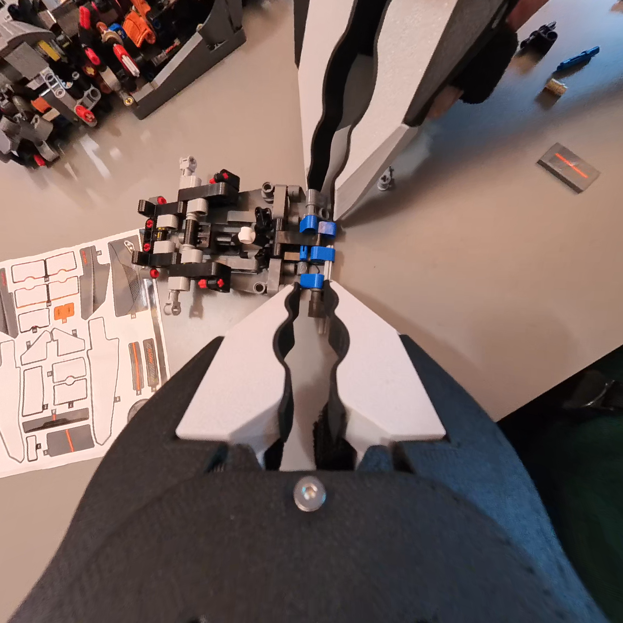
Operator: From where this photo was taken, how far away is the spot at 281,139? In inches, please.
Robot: 7.4 in.
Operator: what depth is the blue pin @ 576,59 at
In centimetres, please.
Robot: Approximately 16.7 cm.
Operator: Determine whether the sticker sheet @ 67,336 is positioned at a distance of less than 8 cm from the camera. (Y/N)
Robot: N
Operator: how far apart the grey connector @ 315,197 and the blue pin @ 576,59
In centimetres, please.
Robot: Straight line: 19.2 cm.
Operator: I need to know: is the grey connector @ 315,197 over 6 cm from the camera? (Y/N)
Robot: Y
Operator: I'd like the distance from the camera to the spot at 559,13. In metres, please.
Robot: Close to 0.178 m.
